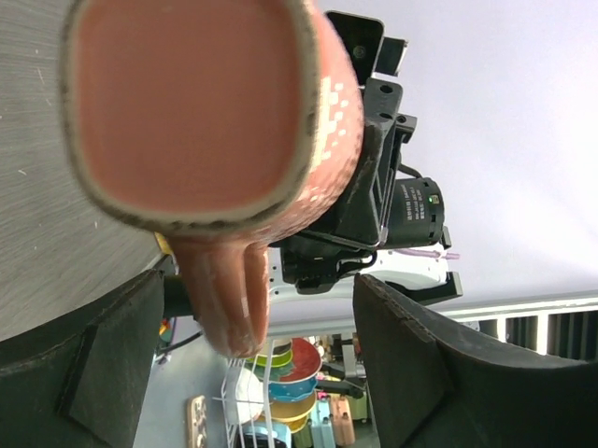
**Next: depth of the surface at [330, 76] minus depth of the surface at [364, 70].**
-0.203 m.

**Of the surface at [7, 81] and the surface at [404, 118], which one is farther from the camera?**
the surface at [7, 81]

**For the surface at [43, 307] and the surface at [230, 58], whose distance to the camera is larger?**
The surface at [43, 307] is further.

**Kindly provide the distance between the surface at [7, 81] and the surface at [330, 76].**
I get 0.398 m.

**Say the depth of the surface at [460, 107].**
Its depth is about 0.801 m.

